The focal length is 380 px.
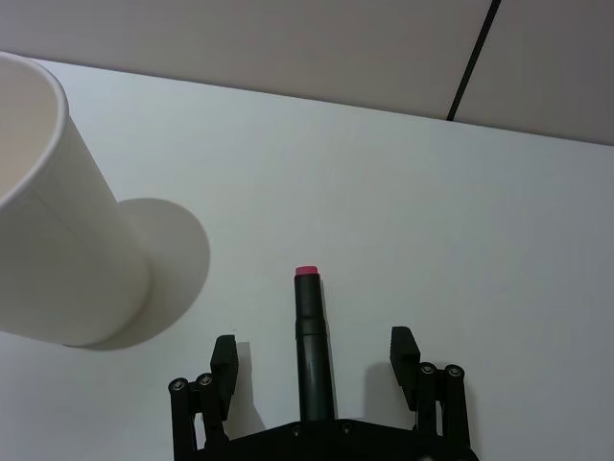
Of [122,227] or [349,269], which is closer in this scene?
[122,227]

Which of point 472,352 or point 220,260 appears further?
point 220,260

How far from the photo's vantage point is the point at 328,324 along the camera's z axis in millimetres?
216

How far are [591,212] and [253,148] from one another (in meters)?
0.235

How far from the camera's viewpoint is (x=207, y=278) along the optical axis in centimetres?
22.9

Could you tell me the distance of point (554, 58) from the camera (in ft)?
0.726

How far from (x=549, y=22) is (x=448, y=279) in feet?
0.502

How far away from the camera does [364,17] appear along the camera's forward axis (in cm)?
22.8

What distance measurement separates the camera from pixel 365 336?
21.3 cm

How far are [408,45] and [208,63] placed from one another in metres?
0.146

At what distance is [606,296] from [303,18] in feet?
0.828

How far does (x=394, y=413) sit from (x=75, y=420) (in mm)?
165

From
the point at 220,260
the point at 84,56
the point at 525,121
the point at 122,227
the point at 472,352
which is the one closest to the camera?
the point at 122,227

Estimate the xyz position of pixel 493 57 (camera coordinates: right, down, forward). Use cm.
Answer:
(11.5, -10.6, 22.9)

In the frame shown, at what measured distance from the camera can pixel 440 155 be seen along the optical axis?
265 mm

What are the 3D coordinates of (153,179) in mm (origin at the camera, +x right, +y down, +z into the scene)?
(-106, -36, 265)

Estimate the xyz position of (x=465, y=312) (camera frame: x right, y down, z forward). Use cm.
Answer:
(9.4, 4.8, 22.0)

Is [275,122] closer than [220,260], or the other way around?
[220,260]

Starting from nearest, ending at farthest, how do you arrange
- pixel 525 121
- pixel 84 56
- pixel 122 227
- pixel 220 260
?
pixel 122 227 < pixel 220 260 < pixel 525 121 < pixel 84 56

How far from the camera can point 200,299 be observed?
0.223m

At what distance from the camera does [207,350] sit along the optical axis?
20.9 centimetres

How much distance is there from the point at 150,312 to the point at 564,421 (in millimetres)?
235

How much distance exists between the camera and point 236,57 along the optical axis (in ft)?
0.896
